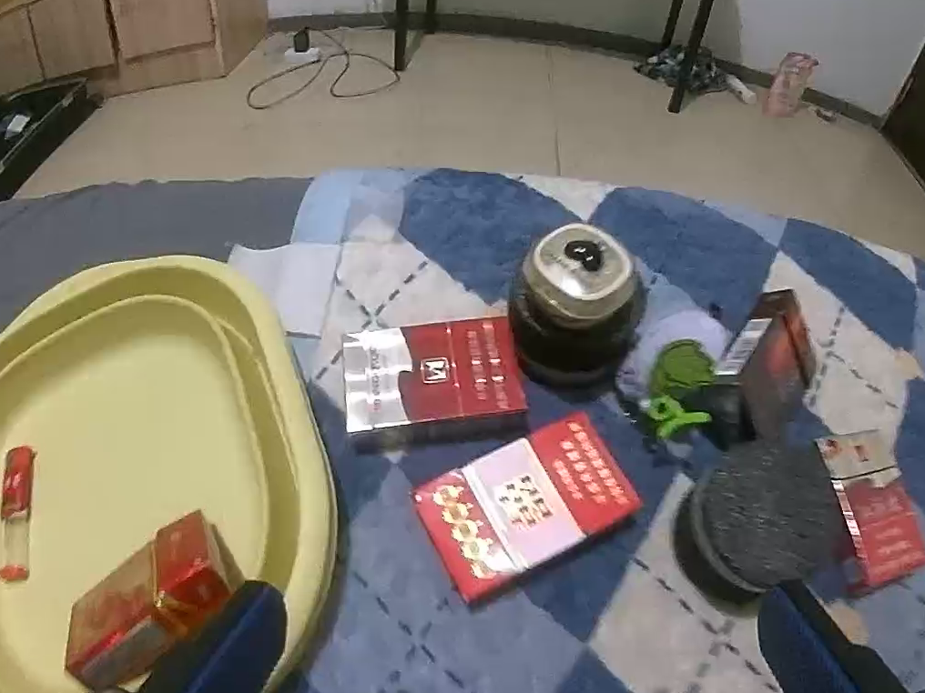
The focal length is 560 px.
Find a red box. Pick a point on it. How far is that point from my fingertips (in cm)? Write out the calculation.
Where the fingertips would meet: at (519, 570), depth ≈ 13.1 cm
Red box: at (527, 501), depth ≈ 24.0 cm
Forward = object depth − fingertip depth = 24.0 − 13.1 = 10.9 cm
Right of the fingertips ≈ 0.3 cm
Down from the fingertips ≈ -0.2 cm
Distance = √(forward² + right² + down²) = √(10.9² + 0.3² + (-0.2)²) = 10.9 cm
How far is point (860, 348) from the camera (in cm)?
32.6
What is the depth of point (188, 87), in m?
1.251
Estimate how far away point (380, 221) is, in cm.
32.8
